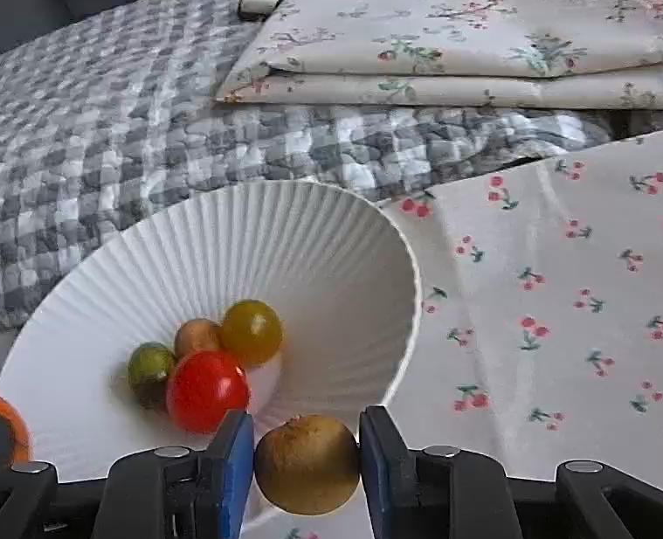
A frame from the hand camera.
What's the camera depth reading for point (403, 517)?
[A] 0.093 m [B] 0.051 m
[A] 0.093 m
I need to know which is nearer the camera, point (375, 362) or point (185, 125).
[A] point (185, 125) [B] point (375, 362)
[B] point (375, 362)
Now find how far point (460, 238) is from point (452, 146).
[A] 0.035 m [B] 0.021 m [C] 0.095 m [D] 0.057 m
[D] 0.057 m
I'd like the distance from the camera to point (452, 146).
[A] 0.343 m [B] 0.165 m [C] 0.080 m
[A] 0.343 m
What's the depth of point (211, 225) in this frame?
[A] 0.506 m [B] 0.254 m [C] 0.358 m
[C] 0.358 m
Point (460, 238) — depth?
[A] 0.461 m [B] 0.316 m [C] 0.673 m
[B] 0.316 m
